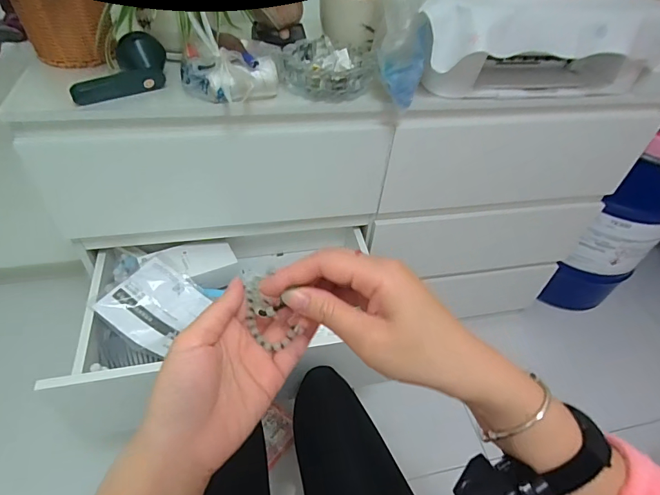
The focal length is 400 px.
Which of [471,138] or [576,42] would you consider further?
[471,138]

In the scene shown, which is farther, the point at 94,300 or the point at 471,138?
the point at 471,138

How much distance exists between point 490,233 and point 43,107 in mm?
1183

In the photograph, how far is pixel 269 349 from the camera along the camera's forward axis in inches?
11.46

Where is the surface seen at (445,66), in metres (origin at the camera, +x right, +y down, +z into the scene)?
(0.182, -0.285, 0.637)

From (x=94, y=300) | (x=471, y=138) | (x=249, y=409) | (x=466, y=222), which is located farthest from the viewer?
(x=466, y=222)

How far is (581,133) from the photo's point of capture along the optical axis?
95.6 cm

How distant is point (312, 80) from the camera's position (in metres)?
0.631

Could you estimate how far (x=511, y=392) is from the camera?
0.763 ft

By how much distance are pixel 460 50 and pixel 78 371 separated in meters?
0.791

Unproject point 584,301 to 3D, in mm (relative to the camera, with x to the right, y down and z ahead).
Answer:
(837, 179, 1327)

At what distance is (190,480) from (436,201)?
3.790ft

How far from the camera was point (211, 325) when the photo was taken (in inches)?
10.39

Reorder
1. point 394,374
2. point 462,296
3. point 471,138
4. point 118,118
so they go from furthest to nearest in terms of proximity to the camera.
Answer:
point 462,296 > point 471,138 > point 118,118 > point 394,374

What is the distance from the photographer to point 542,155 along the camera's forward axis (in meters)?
1.051

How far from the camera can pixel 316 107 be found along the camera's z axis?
658mm

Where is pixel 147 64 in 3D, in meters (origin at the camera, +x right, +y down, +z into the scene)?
(-0.284, -0.285, 0.628)

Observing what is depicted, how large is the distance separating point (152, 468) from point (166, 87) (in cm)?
59.1

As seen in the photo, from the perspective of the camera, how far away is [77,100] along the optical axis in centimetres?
58.6

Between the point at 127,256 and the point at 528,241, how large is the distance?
3.675 ft

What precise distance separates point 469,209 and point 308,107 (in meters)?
0.769

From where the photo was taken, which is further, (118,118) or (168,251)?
(168,251)

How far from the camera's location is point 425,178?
1.238 meters
